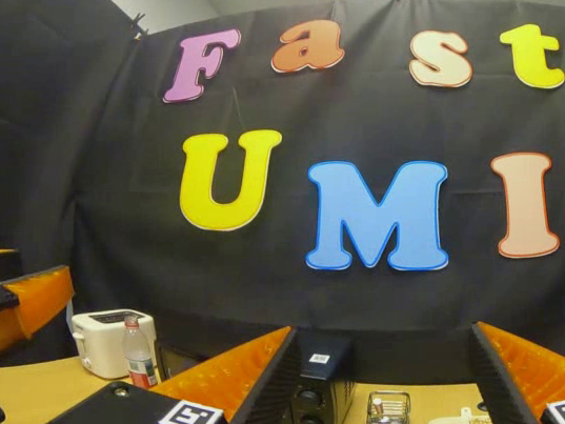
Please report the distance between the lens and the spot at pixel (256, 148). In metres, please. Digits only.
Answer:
0.918
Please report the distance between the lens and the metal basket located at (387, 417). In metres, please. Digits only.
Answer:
0.454
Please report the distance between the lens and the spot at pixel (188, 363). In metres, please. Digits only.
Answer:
0.530
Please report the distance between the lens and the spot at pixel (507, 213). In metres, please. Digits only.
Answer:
0.664
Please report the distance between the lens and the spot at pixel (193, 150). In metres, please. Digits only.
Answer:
0.987
